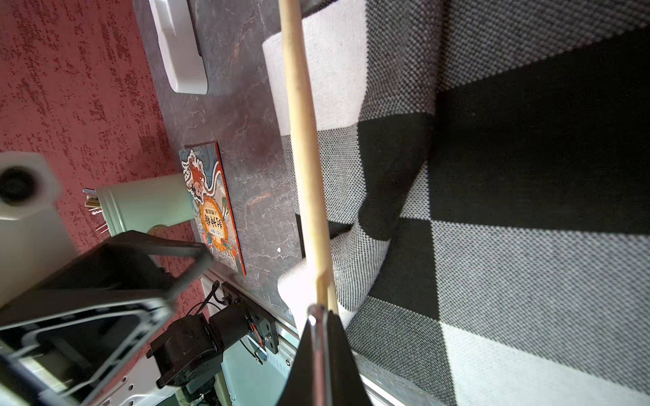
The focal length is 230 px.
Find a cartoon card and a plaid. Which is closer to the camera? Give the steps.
Cartoon card: pixel (199, 157), depth ≈ 42.2 cm
Plaid: pixel (481, 105), depth ≈ 12.1 cm
Depths: 12.1 < 42.2
Answer: plaid
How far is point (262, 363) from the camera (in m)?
0.469
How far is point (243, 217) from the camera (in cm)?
37.1
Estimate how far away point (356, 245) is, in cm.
17.2
